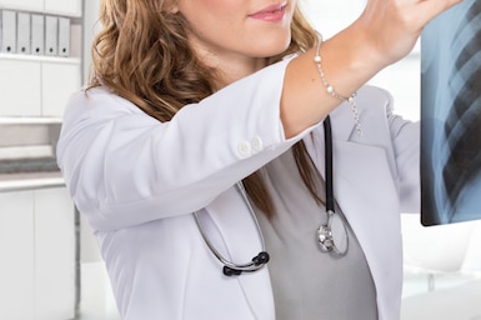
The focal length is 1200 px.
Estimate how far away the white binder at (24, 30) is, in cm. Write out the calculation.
Edges: (23, 12), (23, 54)
Actual size ≈ 21.2 cm
Apparent size = 54 - 12 = 42 px
Depth = focal length * actual size / apparent size = 1200 * 21.2 / 42 = 605.7 cm
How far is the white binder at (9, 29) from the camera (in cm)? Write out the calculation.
Edges: (8, 10), (8, 53)
Actual size ≈ 21.2 cm
Apparent size = 53 - 10 = 43 px
Depth = focal length * actual size / apparent size = 1200 * 21.2 / 43 = 591.6 cm
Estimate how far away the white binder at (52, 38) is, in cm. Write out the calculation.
Edges: (51, 15), (51, 55)
Actual size ≈ 21.0 cm
Apparent size = 55 - 15 = 40 px
Depth = focal length * actual size / apparent size = 1200 * 21.0 / 40 = 630.0 cm
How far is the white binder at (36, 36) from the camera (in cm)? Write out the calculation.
Edges: (37, 14), (37, 55)
Actual size ≈ 21.2 cm
Apparent size = 55 - 14 = 41 px
Depth = focal length * actual size / apparent size = 1200 * 21.2 / 41 = 620.5 cm
